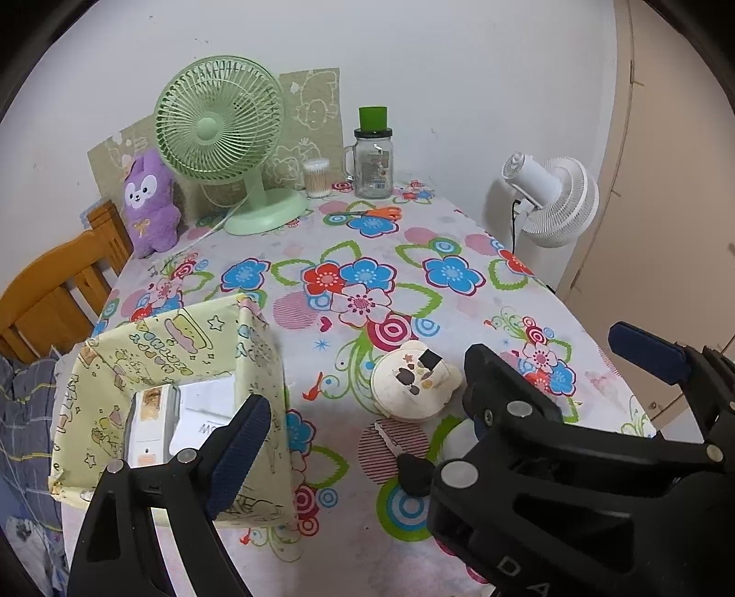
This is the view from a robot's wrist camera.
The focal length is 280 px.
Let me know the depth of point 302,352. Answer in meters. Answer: about 0.279 m
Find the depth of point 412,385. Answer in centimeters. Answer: about 24.1 cm
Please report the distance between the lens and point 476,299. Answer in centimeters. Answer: about 32.2 cm
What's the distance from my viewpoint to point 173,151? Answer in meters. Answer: about 0.291 m
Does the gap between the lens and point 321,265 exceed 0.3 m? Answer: yes
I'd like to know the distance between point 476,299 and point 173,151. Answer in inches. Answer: about 19.1 in
